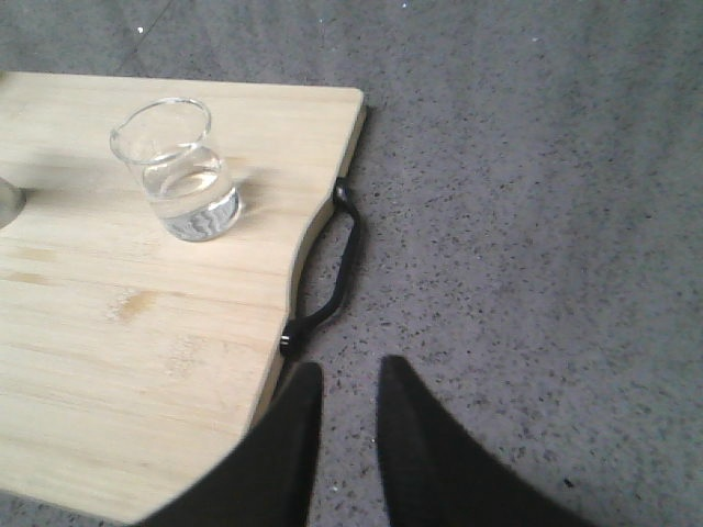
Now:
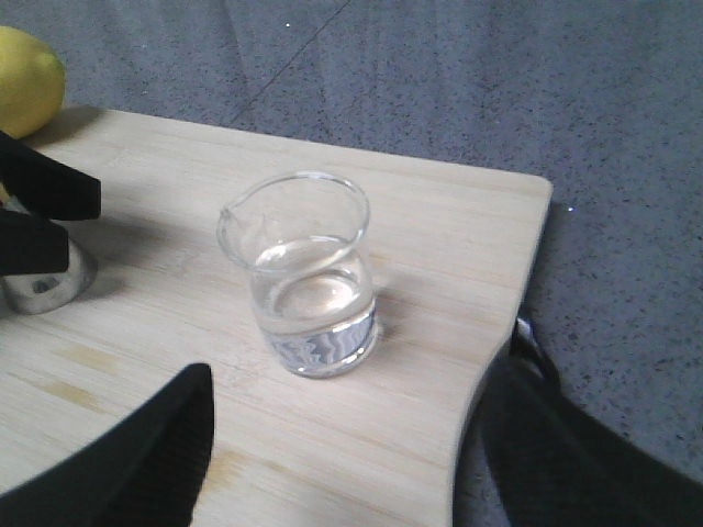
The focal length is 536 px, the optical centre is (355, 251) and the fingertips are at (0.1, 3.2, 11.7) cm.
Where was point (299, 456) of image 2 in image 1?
[193, 285]
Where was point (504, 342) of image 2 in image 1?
[325, 201]
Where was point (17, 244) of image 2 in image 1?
out of view
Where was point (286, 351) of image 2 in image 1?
[177, 226]
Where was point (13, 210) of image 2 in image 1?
out of view
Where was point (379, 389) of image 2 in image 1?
[243, 240]
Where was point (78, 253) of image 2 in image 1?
[8, 186]
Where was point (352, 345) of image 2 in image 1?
[223, 216]
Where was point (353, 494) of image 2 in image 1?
[229, 299]
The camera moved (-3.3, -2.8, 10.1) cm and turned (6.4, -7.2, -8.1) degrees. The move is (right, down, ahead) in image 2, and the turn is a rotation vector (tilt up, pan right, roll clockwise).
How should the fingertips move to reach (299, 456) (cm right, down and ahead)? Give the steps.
Same point in image 1: (193, 285)
Lens distortion: small
With the camera's turn undone = (193, 285) rotated by (-6.4, 7.2, 8.1) degrees = (255, 326)
Disparity in y = 326 - 456 = -130 px
Pixels from centre = 326 - 251 = 75 px
Depth = (focal length · move down - pixels from centre · move ahead) / disparity = (536 · (-2.8) - 75 · 10.1) / (-130) = (-1500.8 - 757.5) / (-130) = -2258.3 / (-130) = 17.4 cm
Right of the camera = (x - centre x) · depth / focal length = (299 - 355) · 17.4 / 536 = -1.8 cm
Down from the camera = (y - centre y) · depth / focal length = (456 - 251) · 17.4 / 536 = 6.7 cm
From the fingertips = (right, down, depth) - fingertips = (-1.8, 6.7, 17.4) - (0.1, 3.2, 11.7) = (-1.9, 3.5, 5.7) cm
Would closing now pinch that exact spot? no
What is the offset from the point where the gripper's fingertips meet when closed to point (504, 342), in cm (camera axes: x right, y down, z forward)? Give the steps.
Same point in image 1: (325, 201)
Lens distortion: small
With the camera's turn undone = (325, 201) rotated by (-6.4, 7.2, 8.1) degrees = (395, 262)
Disparity in x = 395 - 504 = -109 px
Pixels from centre = 395 - 355 = 40 px
Depth = (focal length · move right - pixels from centre · move ahead) / disparity = (536 · (-3.3) - 40 · 10.1) / (-109) = (-1768.8 - 404) / (-109) = -2172.8 / (-109) = 19.9 cm
Right of the camera = (x - centre x) · depth / focal length = (504 - 355) · 19.9 / 536 = 5.5 cm
Down from the camera = (y - centre y) · depth / focal length = (342 - 251) · 19.9 / 536 = 3.4 cm
From the fingertips = (right, down, depth) - fingertips = (5.5, 3.4, 19.9) - (0.1, 3.2, 11.7) = (5.4, 0.2, 8.2) cm
Would closing now pinch that exact spot? no
